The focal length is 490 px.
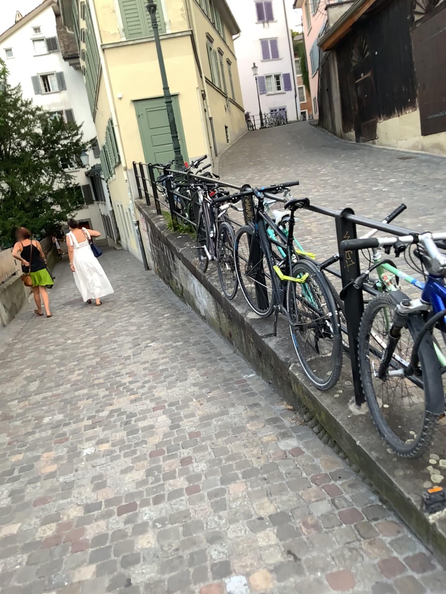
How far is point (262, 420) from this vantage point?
3.15 meters

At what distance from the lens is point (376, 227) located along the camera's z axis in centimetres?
175

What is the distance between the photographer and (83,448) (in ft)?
10.7

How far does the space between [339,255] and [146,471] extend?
63.7 inches

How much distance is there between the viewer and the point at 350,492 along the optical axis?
2260 mm

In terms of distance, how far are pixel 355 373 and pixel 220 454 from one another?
3.14 feet

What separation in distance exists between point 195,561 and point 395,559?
0.79 metres

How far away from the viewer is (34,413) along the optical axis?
13.3 ft

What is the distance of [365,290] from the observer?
7.43ft

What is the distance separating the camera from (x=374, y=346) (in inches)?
88.7

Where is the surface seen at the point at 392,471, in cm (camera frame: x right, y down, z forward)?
(70, 73, 204)

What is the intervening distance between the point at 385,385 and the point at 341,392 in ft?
0.85

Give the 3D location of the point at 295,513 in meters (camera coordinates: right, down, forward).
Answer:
(0.32, 0.97, 2.20)

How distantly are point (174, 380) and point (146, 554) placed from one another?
212 cm

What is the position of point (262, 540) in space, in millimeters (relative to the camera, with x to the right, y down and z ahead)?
(162, 1031, 2062)

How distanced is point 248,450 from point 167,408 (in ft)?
3.30

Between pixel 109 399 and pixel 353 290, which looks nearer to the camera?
pixel 353 290

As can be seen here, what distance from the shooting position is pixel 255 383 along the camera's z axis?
3814 mm

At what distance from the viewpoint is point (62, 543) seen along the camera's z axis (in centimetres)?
231
